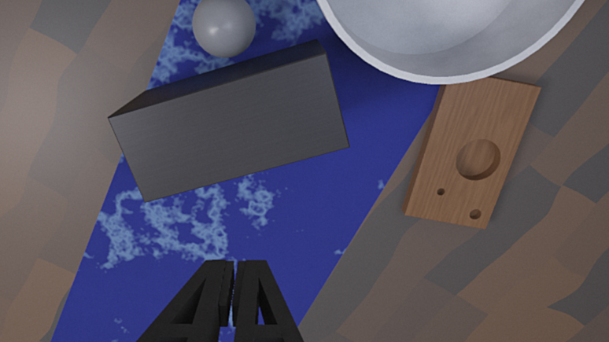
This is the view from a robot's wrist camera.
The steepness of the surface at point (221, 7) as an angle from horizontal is 35 deg.
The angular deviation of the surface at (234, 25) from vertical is 66 deg.
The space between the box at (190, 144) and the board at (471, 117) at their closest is 72 mm.
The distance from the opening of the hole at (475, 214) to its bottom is 6 mm.
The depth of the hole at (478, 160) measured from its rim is 10 mm.
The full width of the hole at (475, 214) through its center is 9 mm.
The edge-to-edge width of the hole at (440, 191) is 6 mm.
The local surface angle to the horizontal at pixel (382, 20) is 0 deg.
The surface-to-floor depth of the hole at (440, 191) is 6 mm.
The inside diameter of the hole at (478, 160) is 34 mm.
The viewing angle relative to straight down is 21 deg.
